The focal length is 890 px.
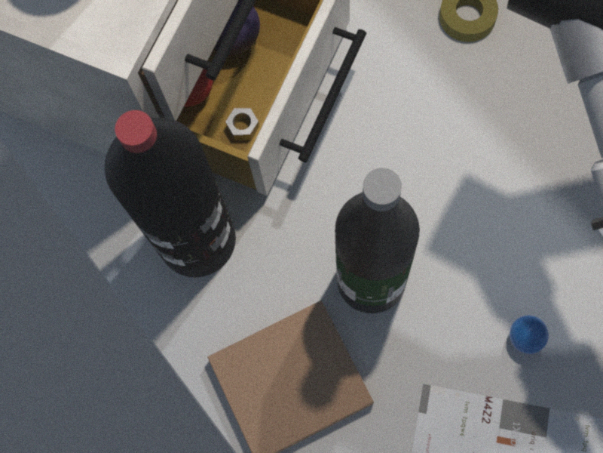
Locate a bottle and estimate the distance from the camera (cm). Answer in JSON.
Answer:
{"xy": [170, 192], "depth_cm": 75.1}

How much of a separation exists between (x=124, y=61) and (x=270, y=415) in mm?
387

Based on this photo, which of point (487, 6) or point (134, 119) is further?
point (487, 6)

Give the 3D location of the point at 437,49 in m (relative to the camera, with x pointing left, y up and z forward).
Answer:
(-0.161, 0.210, 1.052)

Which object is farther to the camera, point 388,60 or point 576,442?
point 388,60

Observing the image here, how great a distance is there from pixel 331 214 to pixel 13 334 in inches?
41.80

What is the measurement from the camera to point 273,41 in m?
1.046

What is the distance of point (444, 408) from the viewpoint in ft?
3.043

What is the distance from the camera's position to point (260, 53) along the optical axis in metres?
1.042

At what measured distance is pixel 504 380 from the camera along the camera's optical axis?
93.4 cm

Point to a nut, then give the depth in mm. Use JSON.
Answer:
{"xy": [242, 115], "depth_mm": 1009}

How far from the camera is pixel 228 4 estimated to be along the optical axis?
898 mm

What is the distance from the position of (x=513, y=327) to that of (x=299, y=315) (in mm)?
224

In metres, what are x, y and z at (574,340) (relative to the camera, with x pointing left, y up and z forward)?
(-0.290, -0.121, 0.943)

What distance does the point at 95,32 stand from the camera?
30.67 inches

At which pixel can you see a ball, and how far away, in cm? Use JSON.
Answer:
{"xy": [529, 334], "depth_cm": 90.7}

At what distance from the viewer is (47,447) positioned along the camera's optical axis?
175.2cm

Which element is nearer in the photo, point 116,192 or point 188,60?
point 116,192

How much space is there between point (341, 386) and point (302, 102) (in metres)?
0.310

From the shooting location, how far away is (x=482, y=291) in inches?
37.91
